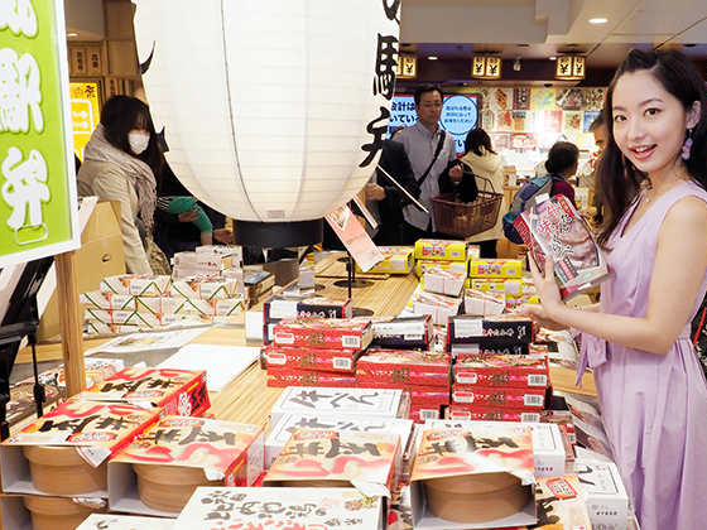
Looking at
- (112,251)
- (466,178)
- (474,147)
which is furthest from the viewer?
(474,147)

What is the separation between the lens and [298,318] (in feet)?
6.05

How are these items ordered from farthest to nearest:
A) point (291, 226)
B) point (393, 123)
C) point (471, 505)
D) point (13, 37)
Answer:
point (393, 123) → point (291, 226) → point (13, 37) → point (471, 505)

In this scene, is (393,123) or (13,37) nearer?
(13,37)

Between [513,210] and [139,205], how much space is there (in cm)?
266

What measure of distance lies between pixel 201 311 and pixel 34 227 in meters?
1.53

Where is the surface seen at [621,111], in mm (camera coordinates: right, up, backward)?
(656, 375, -1474)

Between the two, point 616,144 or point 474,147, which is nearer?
point 616,144

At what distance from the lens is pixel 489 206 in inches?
160

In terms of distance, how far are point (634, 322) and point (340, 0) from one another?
959 mm

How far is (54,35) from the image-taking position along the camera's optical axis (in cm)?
116

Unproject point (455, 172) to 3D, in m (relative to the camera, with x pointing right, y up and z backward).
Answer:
(0.76, 0.70, -4.57)

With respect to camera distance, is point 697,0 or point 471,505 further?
point 697,0

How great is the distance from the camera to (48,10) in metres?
1.14

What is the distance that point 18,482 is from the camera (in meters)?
1.05

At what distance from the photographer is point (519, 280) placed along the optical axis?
2932 millimetres

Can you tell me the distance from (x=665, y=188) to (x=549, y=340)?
0.86 metres

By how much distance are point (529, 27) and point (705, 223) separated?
21.4ft

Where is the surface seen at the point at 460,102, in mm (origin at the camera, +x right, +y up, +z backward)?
(1845, 2803, -10512)

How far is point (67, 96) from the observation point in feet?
3.92

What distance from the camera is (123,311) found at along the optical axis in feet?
8.63

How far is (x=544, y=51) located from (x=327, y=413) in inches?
335

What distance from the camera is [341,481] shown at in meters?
0.89
